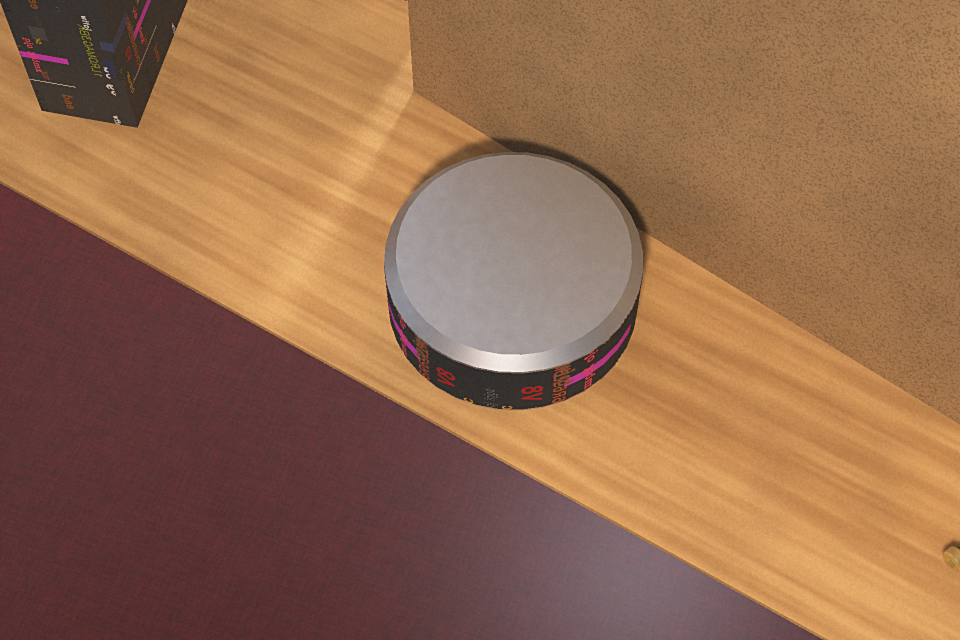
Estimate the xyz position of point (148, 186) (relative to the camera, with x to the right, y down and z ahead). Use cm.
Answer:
(-11.9, -4.8, 60.3)

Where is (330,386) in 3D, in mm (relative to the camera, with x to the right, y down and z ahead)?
(-143, 64, 1610)

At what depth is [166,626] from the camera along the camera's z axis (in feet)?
4.893

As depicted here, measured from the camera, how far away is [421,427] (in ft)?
5.210

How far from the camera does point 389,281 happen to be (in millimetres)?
545

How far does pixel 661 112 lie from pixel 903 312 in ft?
0.324

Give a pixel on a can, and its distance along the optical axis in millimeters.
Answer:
[513,280], 541 millimeters

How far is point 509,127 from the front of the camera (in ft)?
1.963

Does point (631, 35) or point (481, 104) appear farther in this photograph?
point (481, 104)

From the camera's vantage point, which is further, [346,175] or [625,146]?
[346,175]

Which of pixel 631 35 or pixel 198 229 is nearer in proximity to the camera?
pixel 631 35

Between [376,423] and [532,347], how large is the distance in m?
1.071

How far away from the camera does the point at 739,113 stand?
506 millimetres

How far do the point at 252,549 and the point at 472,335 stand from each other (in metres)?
1.037

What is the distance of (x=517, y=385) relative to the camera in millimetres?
537

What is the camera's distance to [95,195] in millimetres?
601

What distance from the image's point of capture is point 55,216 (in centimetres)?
170.9

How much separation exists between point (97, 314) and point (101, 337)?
27mm
